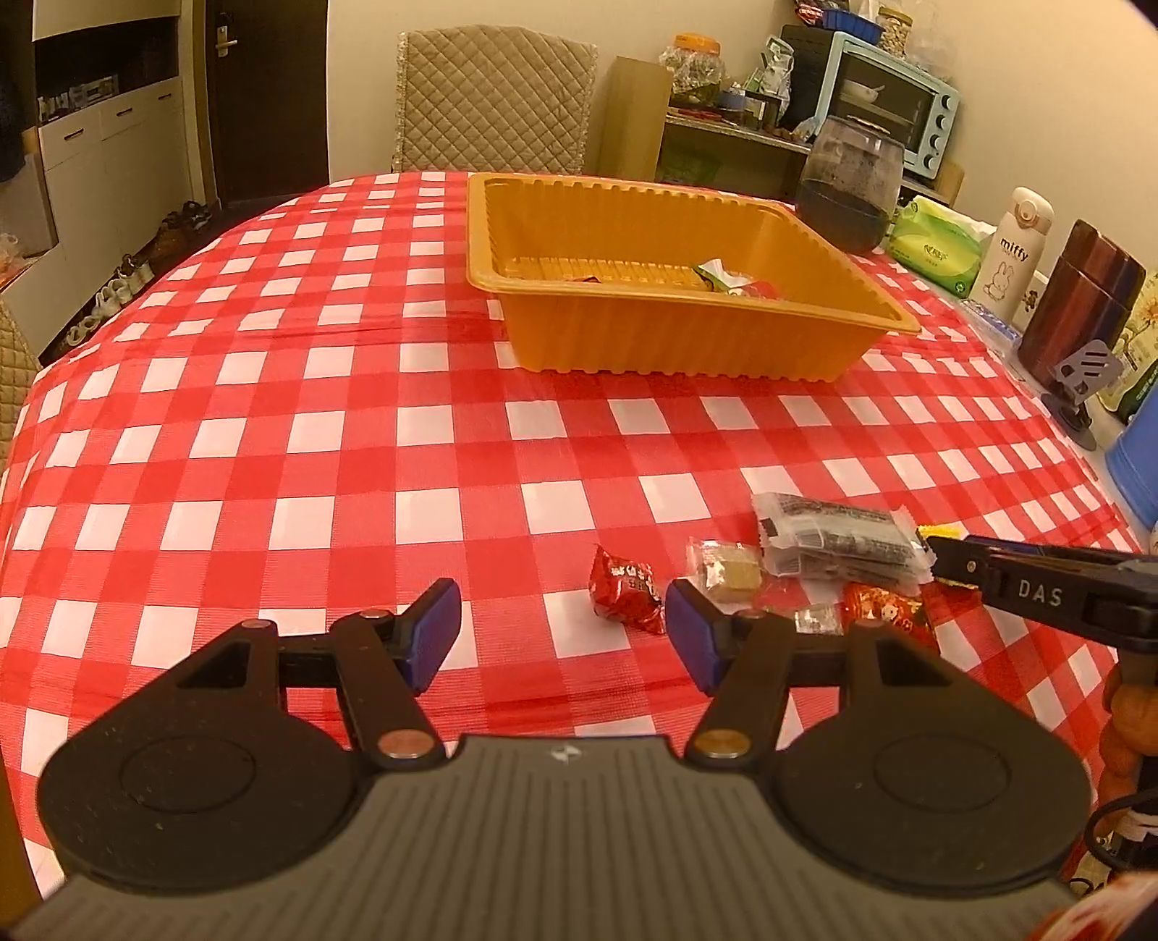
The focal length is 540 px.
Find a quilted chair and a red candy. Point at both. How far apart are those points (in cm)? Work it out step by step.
Quilted chair: at (495, 102), depth: about 96.7 cm
Red candy: at (626, 596), depth: about 17.8 cm
Difference in the image plane: about 82.2 cm
Depth difference = 96.7 - 17.8 = 78.9 cm
Total distance = sqrt(difference in the image plane^2 + depth difference^2) = sqrt(82.2^2 + 78.9^2) = 113.9 cm
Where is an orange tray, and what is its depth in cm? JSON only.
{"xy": [688, 340], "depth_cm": 28.0}
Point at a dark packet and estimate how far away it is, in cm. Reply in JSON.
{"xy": [840, 539], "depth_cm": 20.0}
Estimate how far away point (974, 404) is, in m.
0.350
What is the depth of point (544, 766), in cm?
5.6
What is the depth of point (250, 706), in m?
0.060
